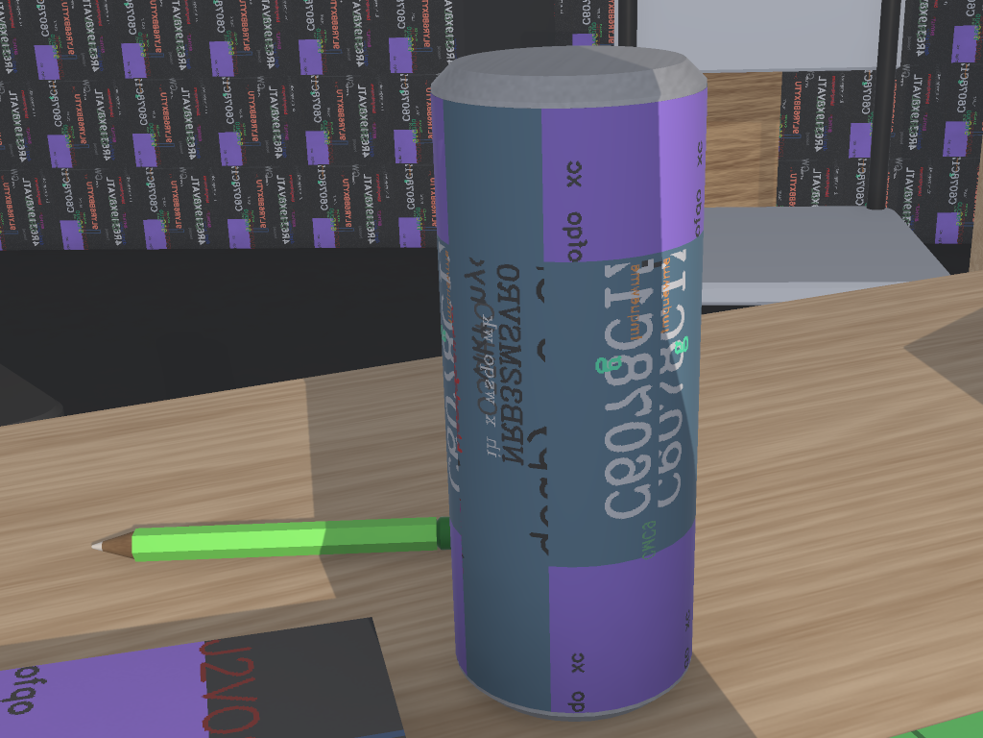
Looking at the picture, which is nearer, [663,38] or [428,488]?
[428,488]

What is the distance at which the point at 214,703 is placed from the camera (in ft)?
0.84

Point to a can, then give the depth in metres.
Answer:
(571, 369), 0.244 metres

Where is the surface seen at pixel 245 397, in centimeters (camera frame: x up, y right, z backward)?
(-1.0, -8.6, -45.8)

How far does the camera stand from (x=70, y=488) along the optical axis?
1.286 feet

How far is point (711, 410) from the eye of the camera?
1.425ft

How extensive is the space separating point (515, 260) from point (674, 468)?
0.181 feet

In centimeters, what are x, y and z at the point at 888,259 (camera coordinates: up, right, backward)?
(14.4, 52.6, -173.3)

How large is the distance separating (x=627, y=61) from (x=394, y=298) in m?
2.97

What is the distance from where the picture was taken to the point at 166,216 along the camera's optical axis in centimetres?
367.4

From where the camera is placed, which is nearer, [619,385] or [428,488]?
[619,385]

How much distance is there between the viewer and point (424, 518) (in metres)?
0.35

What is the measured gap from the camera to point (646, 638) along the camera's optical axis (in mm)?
269

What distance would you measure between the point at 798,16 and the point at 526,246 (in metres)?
1.80

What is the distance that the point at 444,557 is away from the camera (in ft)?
1.13

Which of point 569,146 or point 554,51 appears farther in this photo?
point 554,51

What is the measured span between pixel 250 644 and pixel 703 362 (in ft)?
0.81

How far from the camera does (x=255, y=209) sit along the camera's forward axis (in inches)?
143.52
